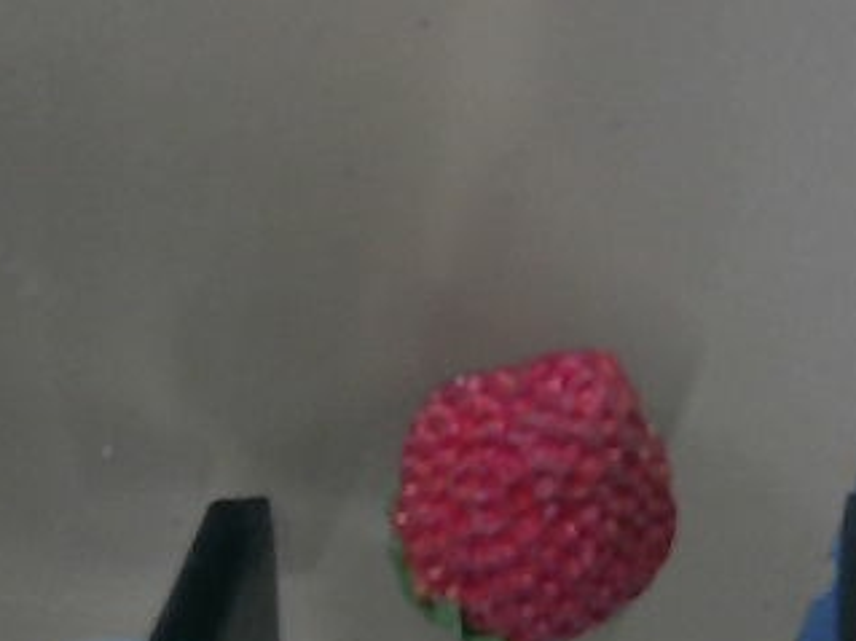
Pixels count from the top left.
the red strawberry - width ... 1.2 inches
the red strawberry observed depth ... 5.1 inches
